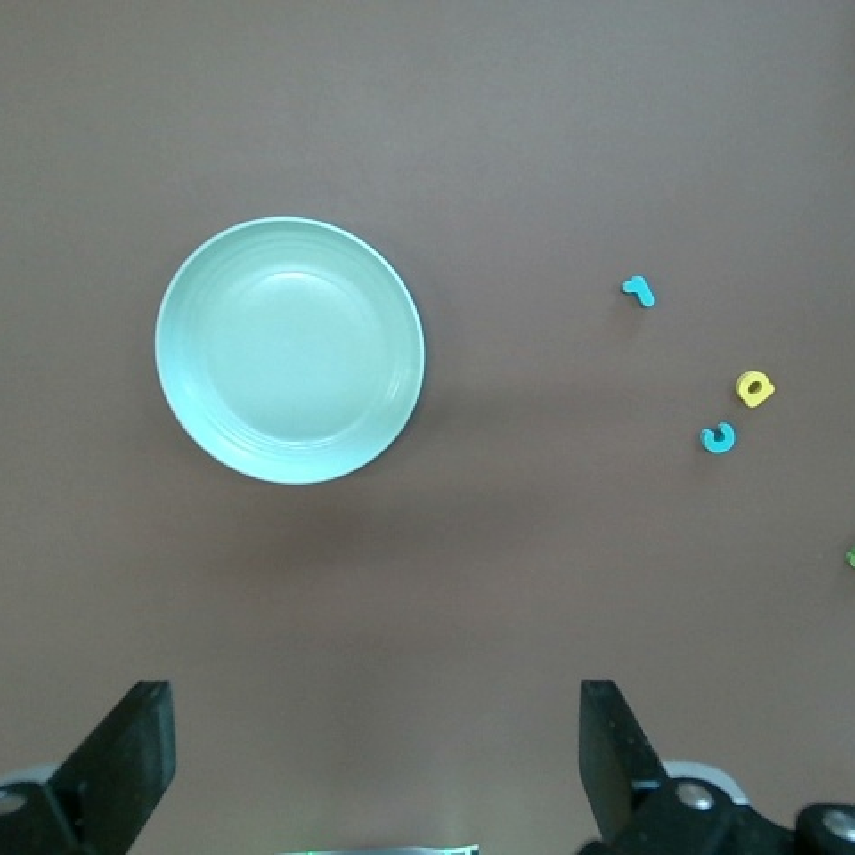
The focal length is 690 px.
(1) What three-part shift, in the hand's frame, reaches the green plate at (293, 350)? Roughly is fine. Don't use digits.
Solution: Left nine centimetres; up nine centimetres; forward thirty-seven centimetres.
